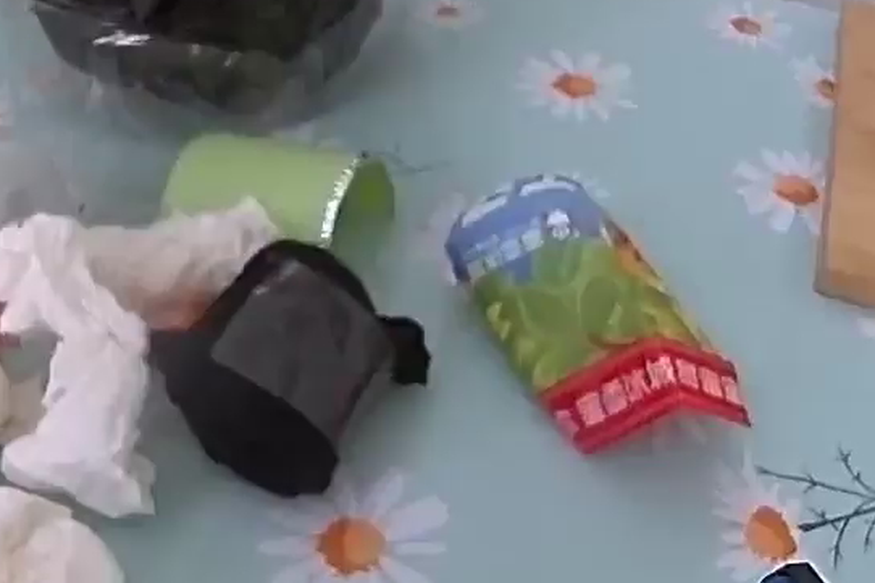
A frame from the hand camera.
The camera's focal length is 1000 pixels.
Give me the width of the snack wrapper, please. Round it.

~6 cm.

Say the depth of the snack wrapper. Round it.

~35 cm.

